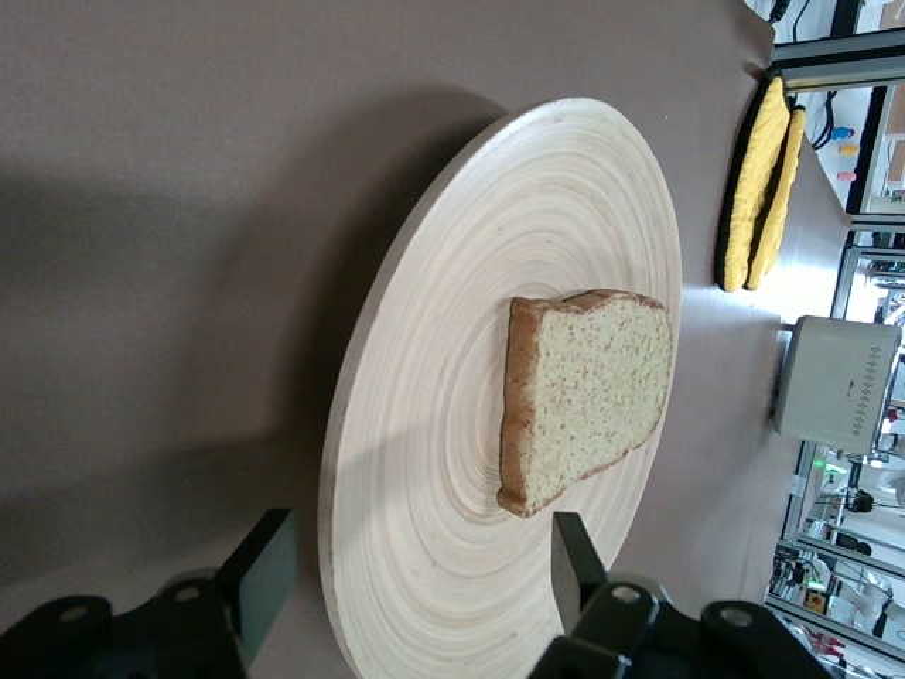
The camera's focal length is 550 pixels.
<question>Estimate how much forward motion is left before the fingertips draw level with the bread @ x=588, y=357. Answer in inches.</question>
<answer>5.8 inches</answer>
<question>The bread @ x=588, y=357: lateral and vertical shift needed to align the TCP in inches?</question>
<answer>Right by 3.3 inches, up by 1.7 inches</answer>
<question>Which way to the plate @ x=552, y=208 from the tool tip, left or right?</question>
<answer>Right</answer>
